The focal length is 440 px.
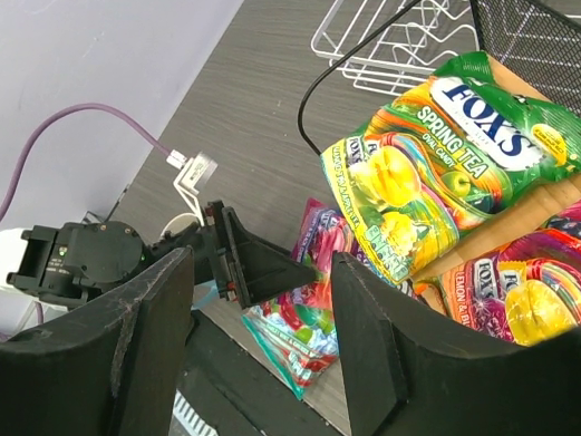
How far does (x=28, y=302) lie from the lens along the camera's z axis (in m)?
0.83

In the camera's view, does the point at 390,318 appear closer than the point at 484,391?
No

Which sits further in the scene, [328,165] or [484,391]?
[328,165]

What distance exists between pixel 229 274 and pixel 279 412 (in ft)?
0.62

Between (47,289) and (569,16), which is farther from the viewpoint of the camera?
(569,16)

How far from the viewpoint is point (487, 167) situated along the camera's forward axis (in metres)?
0.28

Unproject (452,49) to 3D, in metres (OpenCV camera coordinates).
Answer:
(0.203, -0.211, 0.551)

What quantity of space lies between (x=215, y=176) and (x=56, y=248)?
32.7cm

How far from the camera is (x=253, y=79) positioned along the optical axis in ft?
2.43

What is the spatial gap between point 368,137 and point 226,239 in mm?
171

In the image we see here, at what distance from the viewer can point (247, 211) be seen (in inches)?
25.19

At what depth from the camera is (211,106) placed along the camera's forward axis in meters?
0.78

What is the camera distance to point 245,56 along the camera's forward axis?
0.78 m

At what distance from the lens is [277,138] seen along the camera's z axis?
0.66 m

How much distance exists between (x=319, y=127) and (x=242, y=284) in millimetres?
295

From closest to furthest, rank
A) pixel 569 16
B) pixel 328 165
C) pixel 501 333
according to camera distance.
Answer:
pixel 501 333
pixel 328 165
pixel 569 16

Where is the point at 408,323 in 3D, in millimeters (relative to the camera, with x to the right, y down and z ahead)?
(22, 20, 83)

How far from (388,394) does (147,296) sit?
2.10 inches

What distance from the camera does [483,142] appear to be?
29.1cm

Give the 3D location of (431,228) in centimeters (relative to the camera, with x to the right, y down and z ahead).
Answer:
(9.1, 0.6, 28.9)

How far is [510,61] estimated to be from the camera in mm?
329

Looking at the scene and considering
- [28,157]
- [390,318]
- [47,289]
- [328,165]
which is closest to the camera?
[390,318]

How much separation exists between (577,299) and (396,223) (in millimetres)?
111
